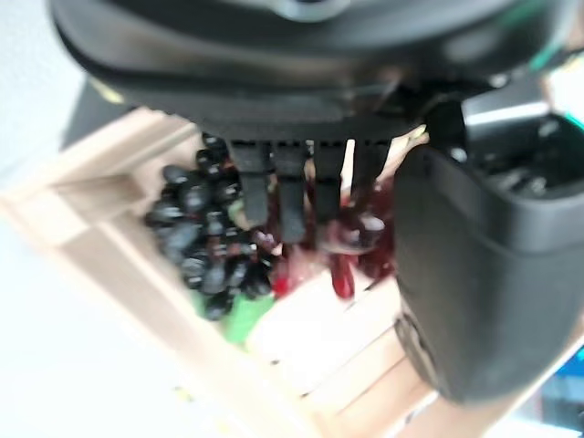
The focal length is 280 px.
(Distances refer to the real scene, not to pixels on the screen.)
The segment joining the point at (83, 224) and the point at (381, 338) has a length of 32 cm.
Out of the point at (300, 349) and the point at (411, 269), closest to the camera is the point at (411, 269).
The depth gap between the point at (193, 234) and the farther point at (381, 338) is 11 cm.
